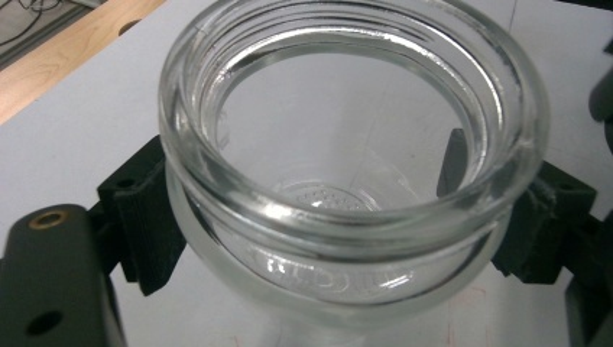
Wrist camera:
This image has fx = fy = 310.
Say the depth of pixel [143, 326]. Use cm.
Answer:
The depth of pixel [143, 326] is 19.1cm.
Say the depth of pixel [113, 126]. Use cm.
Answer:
The depth of pixel [113, 126] is 27.6cm.
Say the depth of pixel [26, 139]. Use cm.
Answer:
The depth of pixel [26, 139] is 26.6cm.
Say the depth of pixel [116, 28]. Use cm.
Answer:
The depth of pixel [116, 28] is 39.0cm.
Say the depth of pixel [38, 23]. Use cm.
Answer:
The depth of pixel [38, 23] is 161.7cm.
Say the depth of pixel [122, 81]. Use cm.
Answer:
The depth of pixel [122, 81] is 30.6cm.
